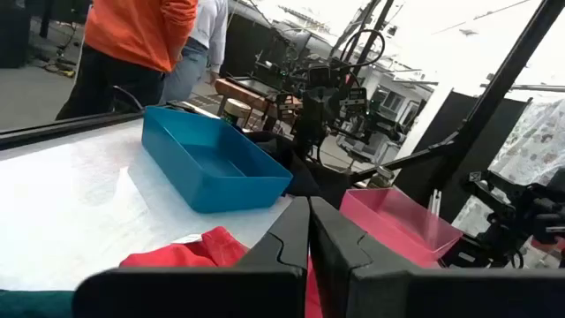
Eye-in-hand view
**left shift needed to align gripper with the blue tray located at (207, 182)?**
Yes

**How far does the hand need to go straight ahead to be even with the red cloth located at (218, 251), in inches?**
Around 6.5 inches

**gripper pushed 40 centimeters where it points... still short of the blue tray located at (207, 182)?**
No

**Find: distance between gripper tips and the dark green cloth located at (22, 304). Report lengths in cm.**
Around 23.6 centimeters

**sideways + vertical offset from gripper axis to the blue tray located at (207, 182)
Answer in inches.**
Left 4.6 inches / down 4.0 inches

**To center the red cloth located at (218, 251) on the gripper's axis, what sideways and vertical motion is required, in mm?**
Left 83 millimeters / down 144 millimeters

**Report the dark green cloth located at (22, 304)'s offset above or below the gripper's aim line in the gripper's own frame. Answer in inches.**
Down 4.4 inches

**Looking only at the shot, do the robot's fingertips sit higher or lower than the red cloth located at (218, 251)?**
Higher

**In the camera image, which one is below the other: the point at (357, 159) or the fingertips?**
The fingertips

